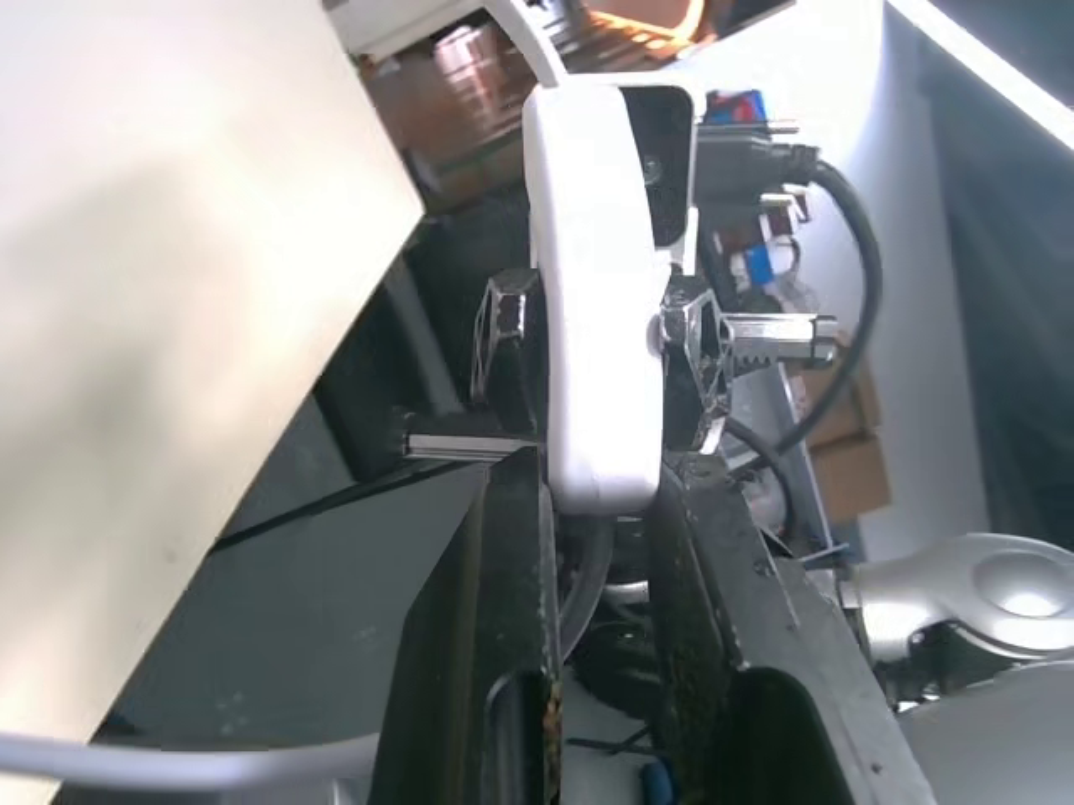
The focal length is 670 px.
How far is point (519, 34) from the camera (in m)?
0.120
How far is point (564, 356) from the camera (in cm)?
8.3
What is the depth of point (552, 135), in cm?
9.1
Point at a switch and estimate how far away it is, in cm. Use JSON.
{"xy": [596, 302], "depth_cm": 8.4}
